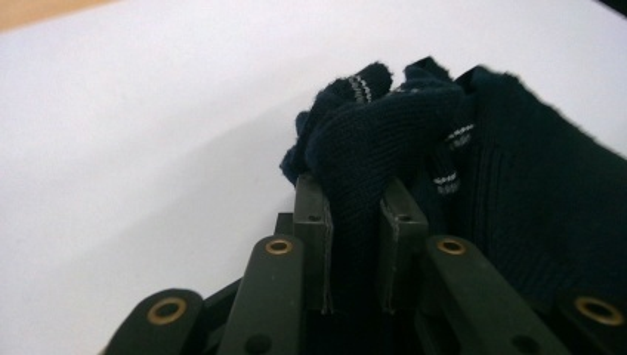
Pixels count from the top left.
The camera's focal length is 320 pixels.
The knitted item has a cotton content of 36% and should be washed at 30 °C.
1. farther from camera: the bunched knit @ <370, 139> or pixel <253, 280>?
bunched knit @ <370, 139>
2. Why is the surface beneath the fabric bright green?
It isn't green; it's white.
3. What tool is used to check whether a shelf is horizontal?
A spirit level.
4. Estimate the distance that separates pixel <555, 18> and the bunched knit @ <370, 139>. Give it in meters. Number only.
0.341
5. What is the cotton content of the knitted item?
The knitted item's cotton content is 36%.
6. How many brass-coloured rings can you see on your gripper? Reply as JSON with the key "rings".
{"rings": 4}
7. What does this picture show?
A robot gripper is pinching a bunched-up piece of dark navy knitted fabric between its jaws.
